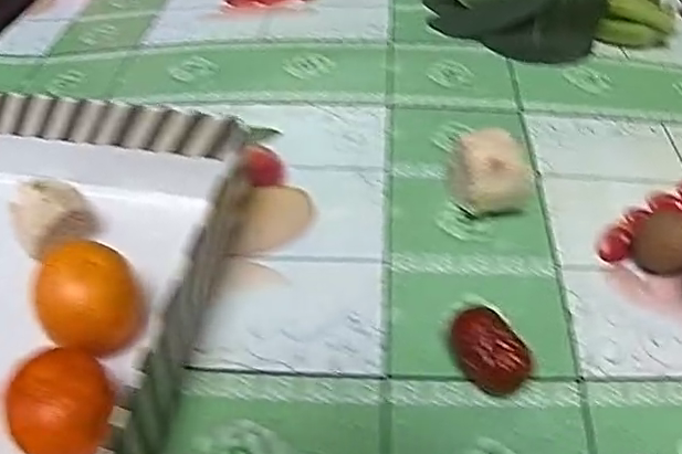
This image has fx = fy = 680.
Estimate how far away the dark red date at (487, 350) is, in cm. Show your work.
Physical size ≈ 2.6 cm
Edge pixels: (457, 316), (519, 386)
Apparent size = sqrt((519 - 457)^2 + (386 - 316)^2) = 94 px
Distance from the camera = focal length * physical size / apparent size = 680 * 2.6 / 94 = 18.8 cm
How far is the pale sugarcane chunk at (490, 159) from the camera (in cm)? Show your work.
Physical size ≈ 3.0 cm
Edge pixels: (490, 128), (490, 214)
Apparent size = 214 - 128 = 86 px
Distance from the camera = focal length * physical size / apparent size = 680 * 3.0 / 86 = 23.7 cm
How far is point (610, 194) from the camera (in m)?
0.256
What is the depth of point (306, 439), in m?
0.180
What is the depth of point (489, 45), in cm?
32.6
